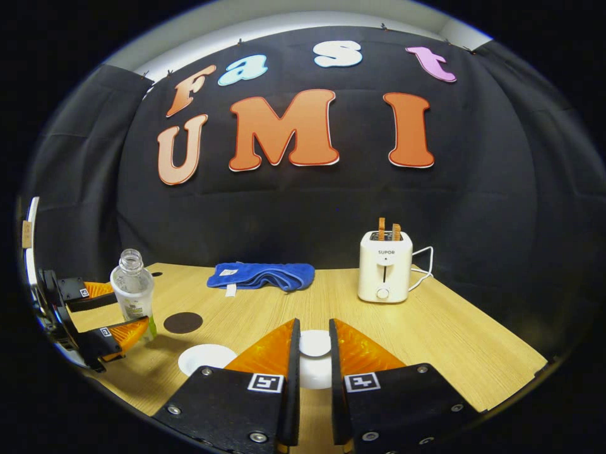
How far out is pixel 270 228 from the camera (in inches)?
26.43

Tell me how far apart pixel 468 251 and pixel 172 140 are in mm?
1210

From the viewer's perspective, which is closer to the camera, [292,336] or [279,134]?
[292,336]

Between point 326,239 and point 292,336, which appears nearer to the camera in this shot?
point 292,336

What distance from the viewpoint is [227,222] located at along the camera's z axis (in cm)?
70.2

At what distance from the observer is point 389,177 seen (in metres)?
0.543

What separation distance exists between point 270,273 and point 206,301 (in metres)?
0.210

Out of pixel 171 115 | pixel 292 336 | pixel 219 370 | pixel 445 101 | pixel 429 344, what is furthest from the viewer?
pixel 171 115

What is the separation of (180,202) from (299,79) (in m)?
0.695

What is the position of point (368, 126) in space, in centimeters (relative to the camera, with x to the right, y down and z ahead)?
(19.5, -34.7, 51.7)

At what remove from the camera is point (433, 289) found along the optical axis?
415mm

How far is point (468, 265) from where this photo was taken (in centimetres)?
47.8

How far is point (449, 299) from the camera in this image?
1.130 feet

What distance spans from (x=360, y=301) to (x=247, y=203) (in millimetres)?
494

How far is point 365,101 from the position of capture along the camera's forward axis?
0.499 meters

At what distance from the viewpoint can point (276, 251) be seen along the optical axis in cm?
68.7

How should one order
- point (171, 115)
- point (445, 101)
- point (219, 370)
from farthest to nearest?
point (171, 115), point (445, 101), point (219, 370)

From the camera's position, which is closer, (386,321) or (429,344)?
(429,344)

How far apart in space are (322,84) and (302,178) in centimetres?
39.8

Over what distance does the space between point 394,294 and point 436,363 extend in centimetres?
21.6

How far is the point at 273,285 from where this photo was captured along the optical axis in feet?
1.934

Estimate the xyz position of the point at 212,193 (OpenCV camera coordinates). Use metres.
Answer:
(-0.337, -0.140, 0.688)

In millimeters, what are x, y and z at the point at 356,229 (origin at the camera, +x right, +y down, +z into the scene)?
(166, 7, 611)
